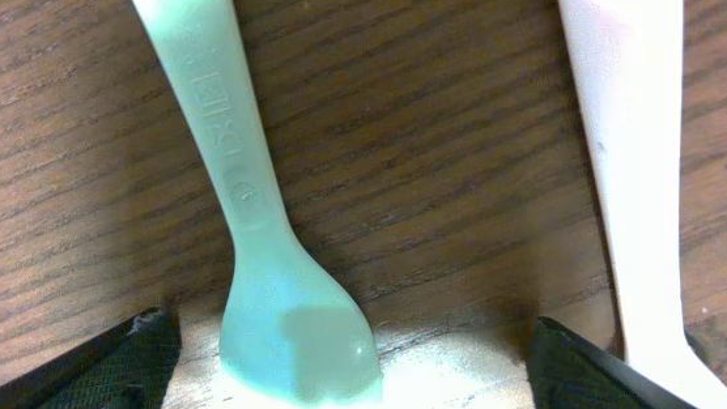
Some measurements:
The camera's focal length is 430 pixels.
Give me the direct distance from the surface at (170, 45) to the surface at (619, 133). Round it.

Approx. 9 cm

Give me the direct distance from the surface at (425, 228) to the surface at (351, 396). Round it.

Approx. 4 cm

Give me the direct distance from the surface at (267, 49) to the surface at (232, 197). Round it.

Approx. 3 cm

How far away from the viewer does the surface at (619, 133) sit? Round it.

Approx. 9 cm

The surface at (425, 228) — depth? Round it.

Approx. 9 cm

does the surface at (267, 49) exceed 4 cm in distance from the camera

Yes

